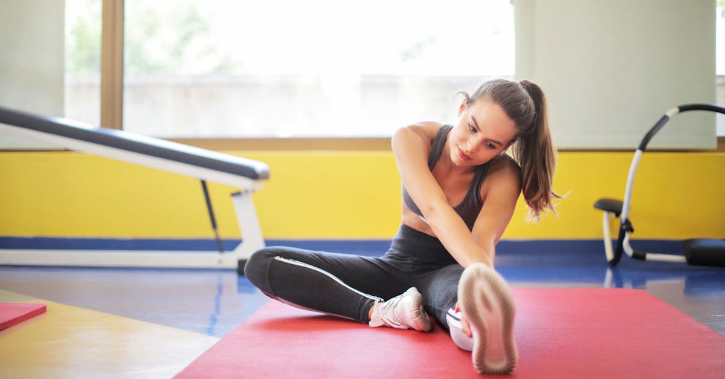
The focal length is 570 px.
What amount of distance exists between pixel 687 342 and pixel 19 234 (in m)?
3.41

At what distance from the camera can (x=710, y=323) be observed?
162 centimetres

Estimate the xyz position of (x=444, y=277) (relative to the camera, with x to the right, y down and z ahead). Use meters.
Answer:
(0.21, 0.22, 1.47)

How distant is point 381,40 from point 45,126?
6.26 feet

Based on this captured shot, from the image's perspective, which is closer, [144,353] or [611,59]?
[144,353]

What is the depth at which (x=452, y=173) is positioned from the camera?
5.13 ft

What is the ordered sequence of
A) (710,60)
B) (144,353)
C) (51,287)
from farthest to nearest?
(710,60)
(51,287)
(144,353)

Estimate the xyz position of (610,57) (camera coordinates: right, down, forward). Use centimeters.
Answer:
(138, -74, 319)

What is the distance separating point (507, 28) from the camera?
339 cm

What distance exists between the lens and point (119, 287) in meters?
2.31

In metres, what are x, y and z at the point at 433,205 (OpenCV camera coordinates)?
(0.17, 0.04, 1.35)

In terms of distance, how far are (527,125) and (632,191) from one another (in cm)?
211

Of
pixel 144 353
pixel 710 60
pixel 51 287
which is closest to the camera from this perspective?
pixel 144 353

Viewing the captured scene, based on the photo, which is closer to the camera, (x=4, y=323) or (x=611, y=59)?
(x=4, y=323)

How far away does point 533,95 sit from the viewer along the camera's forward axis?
4.73 ft

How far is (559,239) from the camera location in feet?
10.7

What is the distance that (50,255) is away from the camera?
9.11ft

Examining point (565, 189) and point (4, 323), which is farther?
point (565, 189)

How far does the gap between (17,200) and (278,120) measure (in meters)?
1.59

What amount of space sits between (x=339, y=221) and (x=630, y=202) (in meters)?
1.60

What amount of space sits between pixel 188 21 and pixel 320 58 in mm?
862

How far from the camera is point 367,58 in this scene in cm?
351

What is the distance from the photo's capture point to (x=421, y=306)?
146 centimetres
